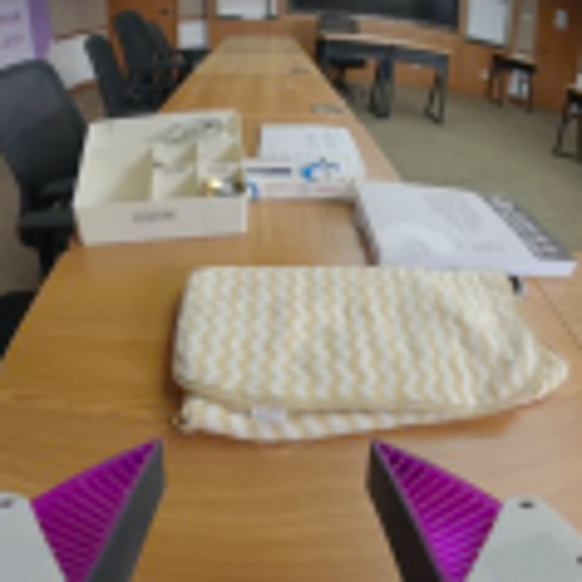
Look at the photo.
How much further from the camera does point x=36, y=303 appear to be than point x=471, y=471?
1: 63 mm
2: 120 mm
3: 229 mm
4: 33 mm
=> 2: 120 mm
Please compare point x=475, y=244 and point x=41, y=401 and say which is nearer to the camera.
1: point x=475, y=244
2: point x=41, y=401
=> 2: point x=41, y=401
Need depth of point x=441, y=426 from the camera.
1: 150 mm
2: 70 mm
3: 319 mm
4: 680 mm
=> 3: 319 mm
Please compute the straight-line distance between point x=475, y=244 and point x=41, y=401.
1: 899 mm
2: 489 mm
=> 2: 489 mm
